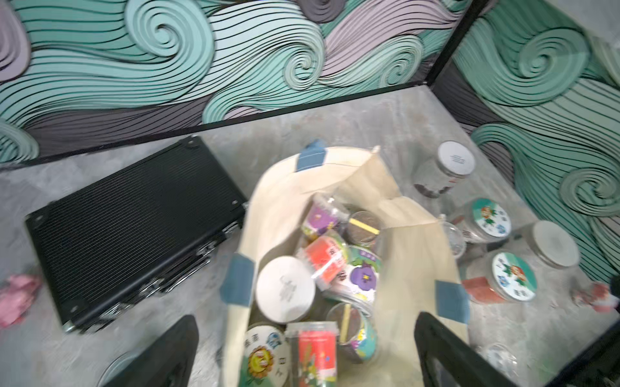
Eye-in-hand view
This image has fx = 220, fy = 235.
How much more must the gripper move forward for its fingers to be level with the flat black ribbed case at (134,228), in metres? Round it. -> 0.23 metres along the approach axis.
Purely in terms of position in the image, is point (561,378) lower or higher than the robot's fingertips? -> Point (561,378) is lower in the image.
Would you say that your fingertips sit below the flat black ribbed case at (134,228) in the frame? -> Yes.
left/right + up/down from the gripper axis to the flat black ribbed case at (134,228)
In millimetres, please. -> Move the gripper 279 millimetres left and 113 millimetres down.
